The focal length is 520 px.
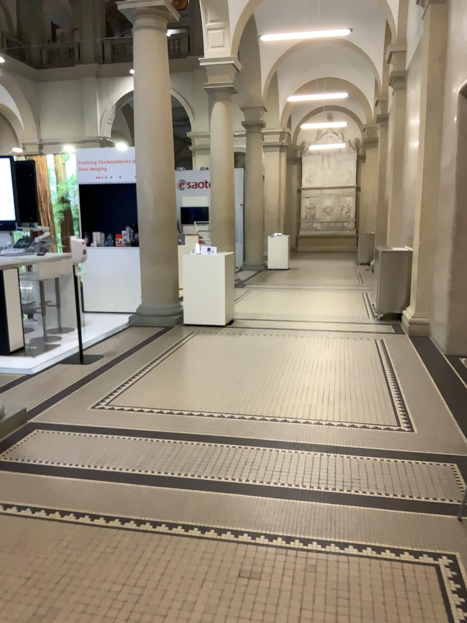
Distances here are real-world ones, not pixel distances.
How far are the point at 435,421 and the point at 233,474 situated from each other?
5.30 feet

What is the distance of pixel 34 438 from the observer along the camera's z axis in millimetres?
3441

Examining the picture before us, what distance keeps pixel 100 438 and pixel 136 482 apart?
68 cm

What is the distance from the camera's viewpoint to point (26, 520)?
8.20 ft

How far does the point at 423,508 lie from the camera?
8.47ft

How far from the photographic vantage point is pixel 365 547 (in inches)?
89.6

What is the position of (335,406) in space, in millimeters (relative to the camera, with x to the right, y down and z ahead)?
(796, 784, 4008)

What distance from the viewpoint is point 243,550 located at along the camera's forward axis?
2.26m

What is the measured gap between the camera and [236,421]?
147 inches

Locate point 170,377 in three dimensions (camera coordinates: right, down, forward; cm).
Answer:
(-57, 66, 476)

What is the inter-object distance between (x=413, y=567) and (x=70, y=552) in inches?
57.2

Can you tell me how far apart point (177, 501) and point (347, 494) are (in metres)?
0.89

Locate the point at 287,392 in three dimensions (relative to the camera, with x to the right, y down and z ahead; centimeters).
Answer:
(46, 73, 436)

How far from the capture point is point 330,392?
170 inches

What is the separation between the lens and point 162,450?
10.7ft

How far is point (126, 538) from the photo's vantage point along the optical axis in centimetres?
237
